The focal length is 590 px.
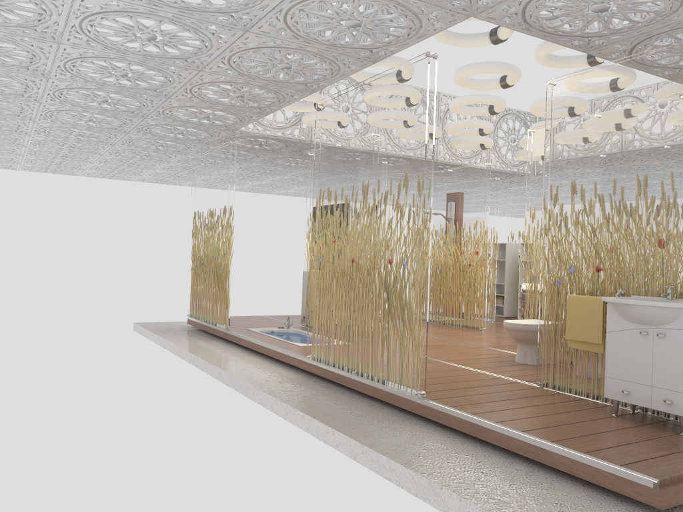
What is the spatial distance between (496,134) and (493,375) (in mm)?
6625

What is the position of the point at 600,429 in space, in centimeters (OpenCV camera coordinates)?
(165, 110, 376)

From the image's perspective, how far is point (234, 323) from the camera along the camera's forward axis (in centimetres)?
902

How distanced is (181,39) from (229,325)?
4288 mm

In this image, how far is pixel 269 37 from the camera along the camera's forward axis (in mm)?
4780

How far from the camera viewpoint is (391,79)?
4.84 metres

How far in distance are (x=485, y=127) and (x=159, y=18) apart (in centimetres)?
536

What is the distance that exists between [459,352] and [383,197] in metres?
2.72

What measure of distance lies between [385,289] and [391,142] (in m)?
1.20

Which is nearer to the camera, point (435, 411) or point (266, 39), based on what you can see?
point (435, 411)

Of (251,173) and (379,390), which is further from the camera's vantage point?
(251,173)

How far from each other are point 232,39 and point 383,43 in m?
1.24

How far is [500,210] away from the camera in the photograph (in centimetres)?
1884

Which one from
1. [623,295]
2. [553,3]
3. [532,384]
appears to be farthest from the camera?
[532,384]

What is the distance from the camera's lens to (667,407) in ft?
12.3

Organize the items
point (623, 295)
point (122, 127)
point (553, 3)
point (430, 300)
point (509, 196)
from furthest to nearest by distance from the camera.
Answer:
point (509, 196) → point (430, 300) → point (122, 127) → point (623, 295) → point (553, 3)

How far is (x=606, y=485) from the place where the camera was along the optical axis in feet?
10.1

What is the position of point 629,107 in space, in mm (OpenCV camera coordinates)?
(2128, -1102, 4374)

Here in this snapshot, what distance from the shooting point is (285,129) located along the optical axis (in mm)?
8839

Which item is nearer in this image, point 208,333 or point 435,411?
point 435,411

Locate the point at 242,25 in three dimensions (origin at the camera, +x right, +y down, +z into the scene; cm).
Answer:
(-76, -177, 454)

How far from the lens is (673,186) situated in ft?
13.4

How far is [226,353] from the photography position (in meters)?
7.16
